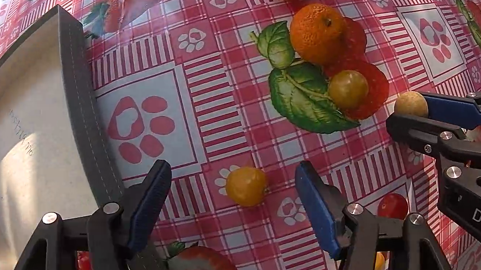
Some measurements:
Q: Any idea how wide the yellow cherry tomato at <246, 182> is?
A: 2.1 centimetres
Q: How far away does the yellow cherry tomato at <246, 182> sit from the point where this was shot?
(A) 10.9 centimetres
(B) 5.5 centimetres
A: A
